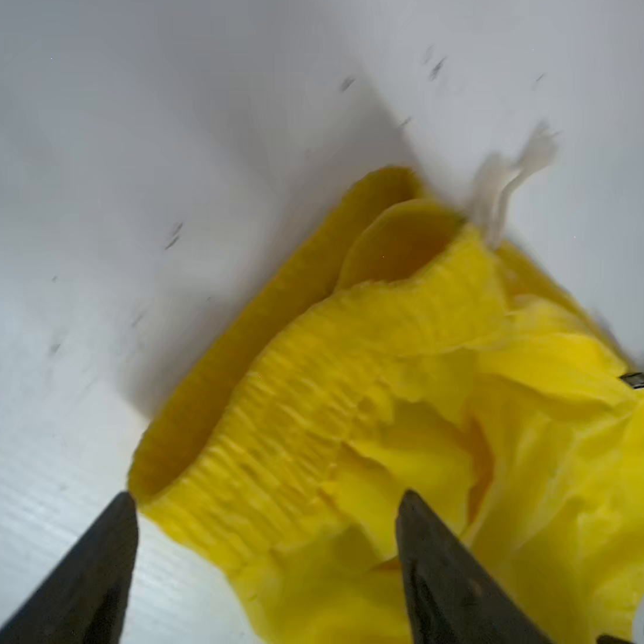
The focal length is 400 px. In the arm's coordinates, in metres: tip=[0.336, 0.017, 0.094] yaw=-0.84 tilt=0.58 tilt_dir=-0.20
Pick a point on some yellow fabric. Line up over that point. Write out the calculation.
Yellow fabric: pixel (616, 462)
Spot straight below the gripper: (168, 387)
Error right in the image ~ 0.346 m
Error up in the image ~ -0.113 m
Image right, in the arm's axes = (cos(yaw), sin(yaw)) = (cos(-0.84), sin(-0.84)) = (0.667, -0.745)
Image up, in the arm's axes = (-sin(yaw), cos(yaw)) = (0.745, 0.667)
Move = error right * image right + error up * image up = 0.346 * (0.667, -0.745) + (-0.113) * (0.745, 0.667) = (0.147, -0.333) m
Goal = tip + move = (0.336, 0.017) + (0.147, -0.333) = (0.483, -0.316) m
Length of the move = sqrt(0.147**2 + (-0.333)**2) = 0.364 m
Already lined up (within 0.02 m)? 0.364 >= 0.02, so no
